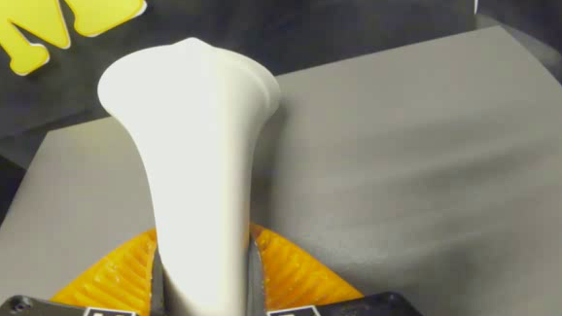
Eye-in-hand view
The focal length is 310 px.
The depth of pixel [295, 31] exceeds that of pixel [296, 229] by 17.2 inches.
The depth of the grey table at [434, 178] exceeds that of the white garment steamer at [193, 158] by 1.5 inches.
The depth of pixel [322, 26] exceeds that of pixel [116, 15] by 6.1 inches.
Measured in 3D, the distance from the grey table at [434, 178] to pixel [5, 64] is 31.5 inches.
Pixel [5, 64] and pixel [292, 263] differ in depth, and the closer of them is pixel [292, 263].
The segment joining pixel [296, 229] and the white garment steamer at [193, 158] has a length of 3.2 inches.
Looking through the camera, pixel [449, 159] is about 7.3 inches away.
